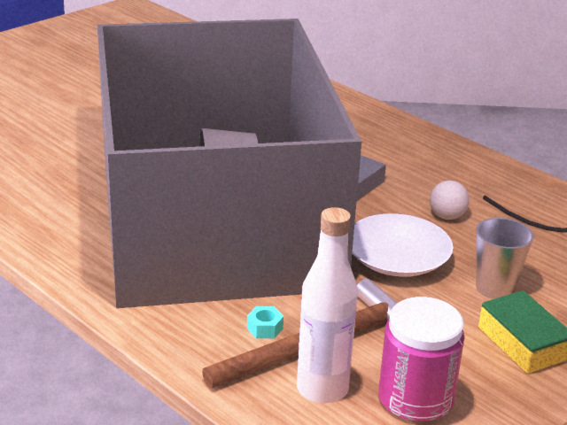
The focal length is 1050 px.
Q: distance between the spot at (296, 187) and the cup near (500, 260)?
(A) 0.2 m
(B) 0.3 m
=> B
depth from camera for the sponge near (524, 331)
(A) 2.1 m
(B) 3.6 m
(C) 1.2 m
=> C
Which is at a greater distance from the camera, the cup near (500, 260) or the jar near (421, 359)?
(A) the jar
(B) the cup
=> B
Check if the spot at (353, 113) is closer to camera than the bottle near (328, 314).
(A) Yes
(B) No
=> B
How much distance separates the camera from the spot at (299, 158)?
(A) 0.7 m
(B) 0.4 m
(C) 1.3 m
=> C
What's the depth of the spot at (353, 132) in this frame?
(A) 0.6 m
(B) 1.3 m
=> B
